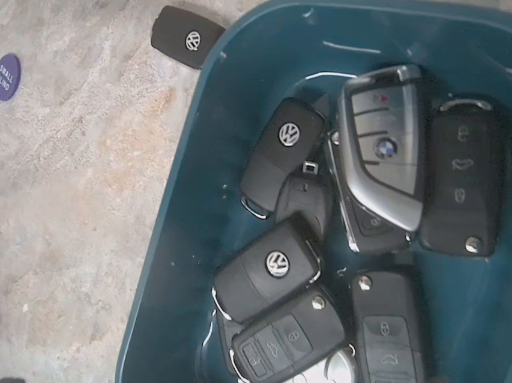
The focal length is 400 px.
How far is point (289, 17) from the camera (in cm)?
20.1
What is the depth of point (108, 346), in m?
0.330
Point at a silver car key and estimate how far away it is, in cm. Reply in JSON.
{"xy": [382, 120], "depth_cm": 19.9}
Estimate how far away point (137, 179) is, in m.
0.331
